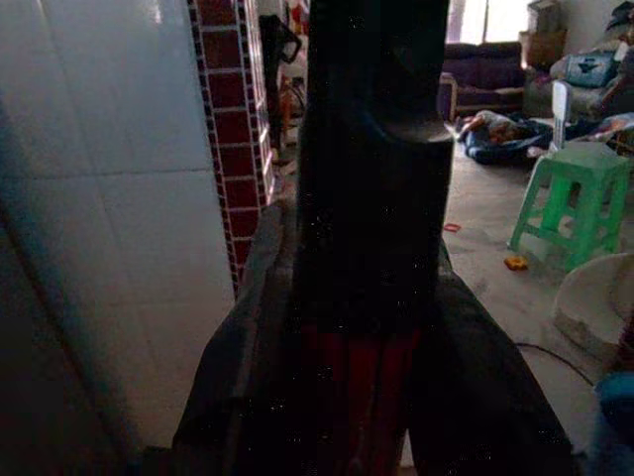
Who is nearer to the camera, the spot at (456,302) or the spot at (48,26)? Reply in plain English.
Of the spot at (456,302) and the spot at (48,26), the shallower in depth is the spot at (456,302).
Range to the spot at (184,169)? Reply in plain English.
The depth of the spot at (184,169) is 60.0cm.
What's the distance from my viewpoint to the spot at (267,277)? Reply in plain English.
The z-distance from the camera to the spot at (267,277) is 7.1cm.
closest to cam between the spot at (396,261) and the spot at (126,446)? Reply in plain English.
Looking at the spot at (396,261) and the spot at (126,446), what sits nearer the lens is the spot at (396,261).
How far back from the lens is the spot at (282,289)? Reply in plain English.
The estimated depth of the spot at (282,289) from the camera is 6.9cm.
